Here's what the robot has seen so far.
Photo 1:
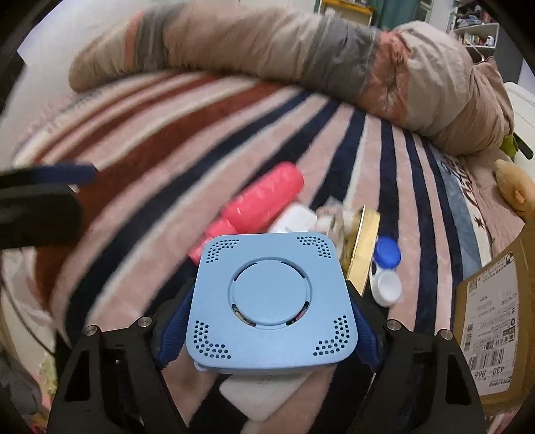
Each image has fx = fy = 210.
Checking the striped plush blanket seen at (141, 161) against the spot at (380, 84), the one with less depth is the striped plush blanket seen at (141, 161).
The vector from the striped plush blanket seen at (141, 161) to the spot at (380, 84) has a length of 508 mm.
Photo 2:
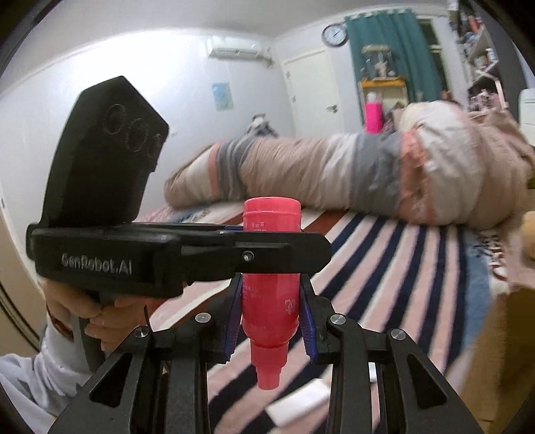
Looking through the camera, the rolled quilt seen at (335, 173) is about 572 mm away.
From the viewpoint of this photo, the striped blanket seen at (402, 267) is 373 mm away.
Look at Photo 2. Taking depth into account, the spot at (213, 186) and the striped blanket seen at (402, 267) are 754 mm apart.
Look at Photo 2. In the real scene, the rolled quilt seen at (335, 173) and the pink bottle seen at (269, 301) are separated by 553 mm, point to point.
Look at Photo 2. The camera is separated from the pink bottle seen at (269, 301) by 95 mm.
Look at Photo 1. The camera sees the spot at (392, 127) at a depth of 401 mm.
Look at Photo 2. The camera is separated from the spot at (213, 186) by 849 mm.
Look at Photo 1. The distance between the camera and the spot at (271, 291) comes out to 96 mm.
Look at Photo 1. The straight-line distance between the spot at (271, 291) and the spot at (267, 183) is 103 mm.
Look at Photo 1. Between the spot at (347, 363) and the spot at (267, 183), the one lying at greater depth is the spot at (267, 183).
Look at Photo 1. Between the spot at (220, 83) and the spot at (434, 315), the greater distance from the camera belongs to the spot at (220, 83).
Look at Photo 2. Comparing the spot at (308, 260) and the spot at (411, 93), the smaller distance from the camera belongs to the spot at (308, 260).
